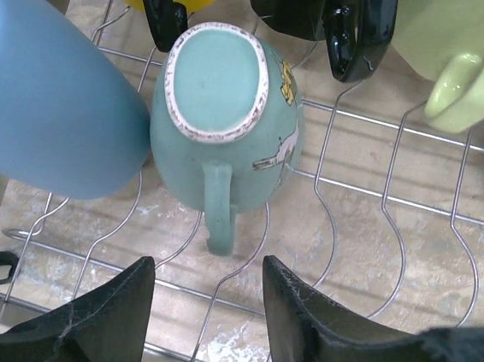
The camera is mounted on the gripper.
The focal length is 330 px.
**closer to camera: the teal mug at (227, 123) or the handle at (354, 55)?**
The teal mug, I think.

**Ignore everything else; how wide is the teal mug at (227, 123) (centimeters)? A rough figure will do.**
About 7 cm, judging by the image.

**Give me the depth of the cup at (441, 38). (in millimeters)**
Somewhere near 159 mm.

